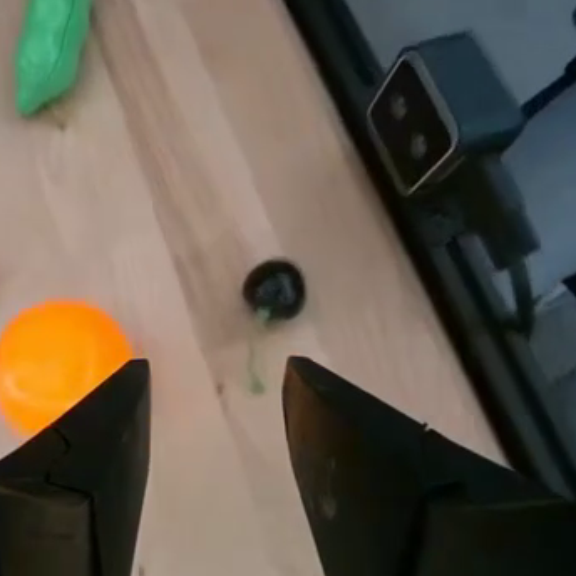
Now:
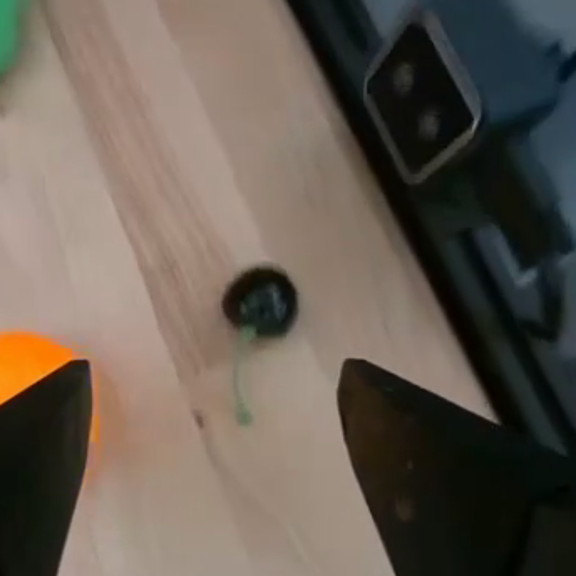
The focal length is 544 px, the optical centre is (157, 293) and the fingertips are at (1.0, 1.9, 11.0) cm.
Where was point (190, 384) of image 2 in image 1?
[211, 357]
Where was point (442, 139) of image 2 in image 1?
[430, 158]
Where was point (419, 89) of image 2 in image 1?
[410, 115]
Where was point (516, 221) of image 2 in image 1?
[490, 226]
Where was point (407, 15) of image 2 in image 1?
[400, 55]
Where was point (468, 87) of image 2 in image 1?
[445, 113]
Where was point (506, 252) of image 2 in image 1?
[486, 257]
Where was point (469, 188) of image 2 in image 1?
[454, 202]
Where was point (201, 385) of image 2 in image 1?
[221, 358]
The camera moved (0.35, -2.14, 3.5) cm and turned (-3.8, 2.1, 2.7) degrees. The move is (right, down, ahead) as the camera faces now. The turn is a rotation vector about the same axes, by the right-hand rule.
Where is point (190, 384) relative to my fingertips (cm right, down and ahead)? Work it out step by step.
Same point in image 1: (211, 357)
Lens distortion: small
With the camera's turn undone = (211, 357) rotated by (3.8, -2.1, -2.7) degrees = (193, 318)
Disparity in y = 318 - 384 = -66 px
Pixels from centre = 318 - 293 = 25 px
Depth = (focal length · move down - pixels from centre · move ahead) / disparity = (544 · (-2.14) - 25 · 3.5) / (-66) = (-1164.16 - 87.5) / (-66) = -1251.66 / (-66) = 19.0 cm
Right of the camera = (x - centre x) · depth / focal length = (190 - 157) · 19.0 / 544 = 1.2 cm
Down from the camera = (y - centre y) · depth / focal length = (384 - 293) · 19.0 / 544 = 3.2 cm
From the fingertips = (right, down, depth) - fingertips = (1.2, 3.2, 19.0) - (1.0, 1.9, 11.0) = (0.2, 1.3, 8.0) cm
Would the fingertips close on that exact spot? no
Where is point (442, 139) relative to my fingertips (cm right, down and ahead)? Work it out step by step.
Same point in image 1: (430, 158)
Lens distortion: small
With the camera's turn undone = (430, 158) rotated by (3.8, -2.1, -2.7) degrees = (403, 109)
Disparity in x = 403 - 442 = -39 px
Pixels from centre = 403 - 157 = 246 px
Depth = (focal length · move right - pixels from centre · move ahead) / disparity = (544 · 0.35 - 246 · 3.5) / (-39) = (190.4 - 861) / (-39) = -670.6 / (-39) = 17.2 cm
Right of the camera = (x - centre x) · depth / focal length = (442 - 157) · 17.2 / 544 = 9.0 cm
Down from the camera = (y - centre y) · depth / focal length = (139 - 293) · 17.2 / 544 = -4.9 cm
From the fingertips = (right, down, depth) - fingertips = (9.0, -4.9, 17.2) - (1.0, 1.9, 11.0) = (8.0, -6.8, 6.2) cm
Would the fingertips close on that exact spot? no
